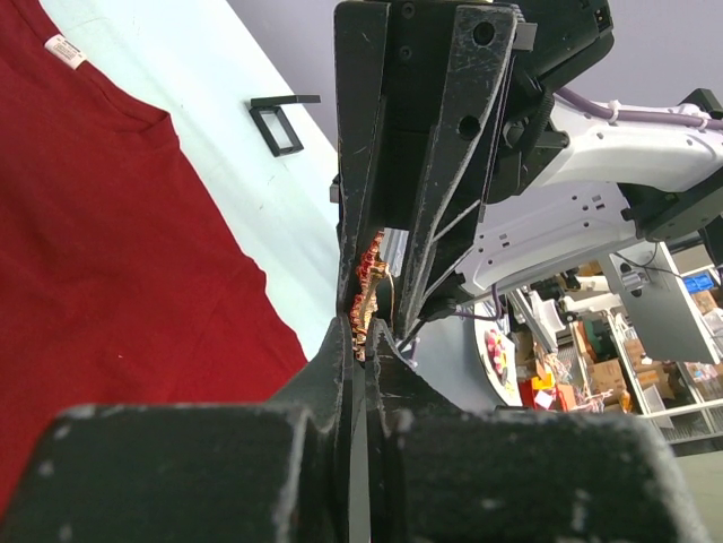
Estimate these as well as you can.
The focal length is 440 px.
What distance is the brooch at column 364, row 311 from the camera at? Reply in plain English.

Around 15 cm.

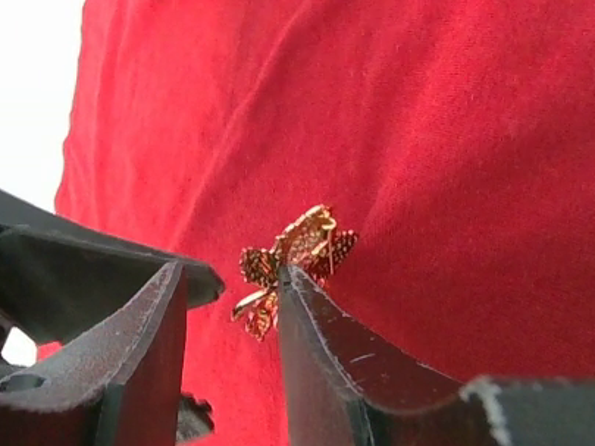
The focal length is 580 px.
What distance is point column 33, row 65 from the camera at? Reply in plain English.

Around 63 cm.

